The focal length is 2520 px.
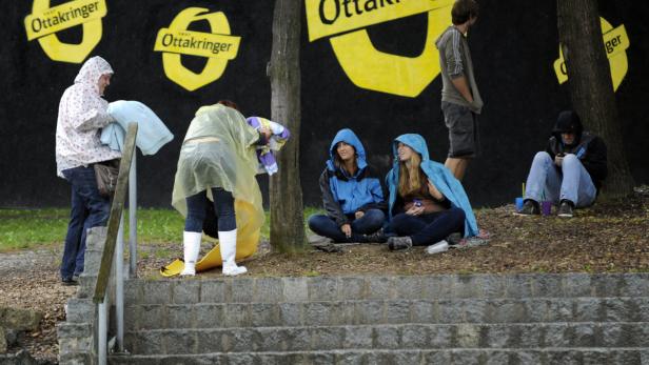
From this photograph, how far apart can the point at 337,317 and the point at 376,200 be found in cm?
461

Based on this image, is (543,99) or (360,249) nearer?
(360,249)

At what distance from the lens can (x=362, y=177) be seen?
66.9 ft

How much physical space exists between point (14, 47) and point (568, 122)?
1198 cm

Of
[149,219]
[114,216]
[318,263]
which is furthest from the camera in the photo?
[149,219]

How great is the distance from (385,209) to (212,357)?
5573 millimetres

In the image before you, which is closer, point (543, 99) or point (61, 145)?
point (61, 145)

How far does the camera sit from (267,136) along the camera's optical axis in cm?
1895

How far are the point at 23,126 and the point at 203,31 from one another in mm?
2736

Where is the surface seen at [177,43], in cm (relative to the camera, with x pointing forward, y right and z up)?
(3166, -185, 175)

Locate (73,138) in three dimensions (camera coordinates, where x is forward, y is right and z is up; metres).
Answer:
(19.30, -1.92, 0.34)

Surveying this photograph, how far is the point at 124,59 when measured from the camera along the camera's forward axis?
3180 centimetres

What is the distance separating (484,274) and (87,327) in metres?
3.40

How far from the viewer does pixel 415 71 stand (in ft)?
102

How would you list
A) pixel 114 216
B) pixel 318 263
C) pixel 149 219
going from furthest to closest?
pixel 149 219 > pixel 318 263 > pixel 114 216

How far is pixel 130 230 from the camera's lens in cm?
1662

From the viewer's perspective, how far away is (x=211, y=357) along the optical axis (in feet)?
49.1

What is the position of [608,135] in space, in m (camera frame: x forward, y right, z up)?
(24.31, 2.74, 0.46)

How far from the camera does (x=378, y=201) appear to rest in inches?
803

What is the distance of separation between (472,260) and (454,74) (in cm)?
308

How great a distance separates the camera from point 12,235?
27672 millimetres

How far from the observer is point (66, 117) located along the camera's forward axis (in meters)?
19.3
